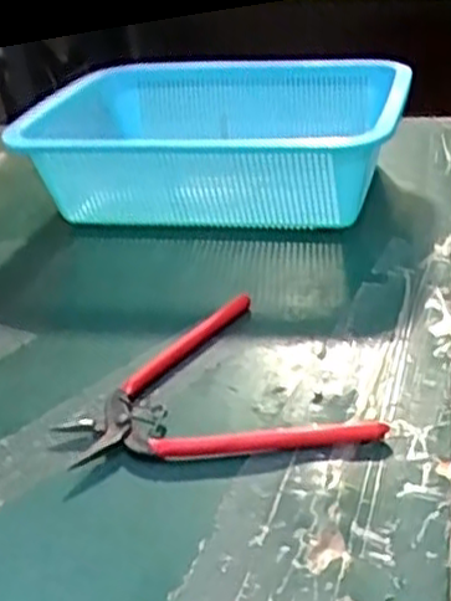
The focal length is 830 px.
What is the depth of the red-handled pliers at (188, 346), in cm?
42.2
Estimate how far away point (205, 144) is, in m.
0.576
